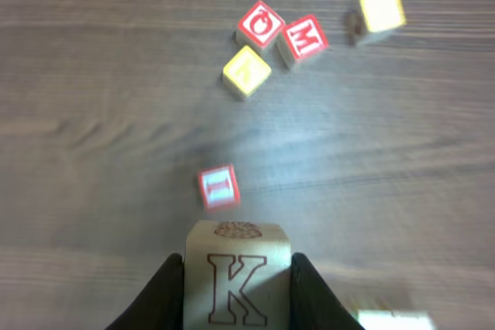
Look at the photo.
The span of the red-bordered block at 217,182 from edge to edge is 31mm.
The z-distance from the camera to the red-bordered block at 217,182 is 245mm.
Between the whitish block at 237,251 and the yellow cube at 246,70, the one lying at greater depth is the yellow cube.
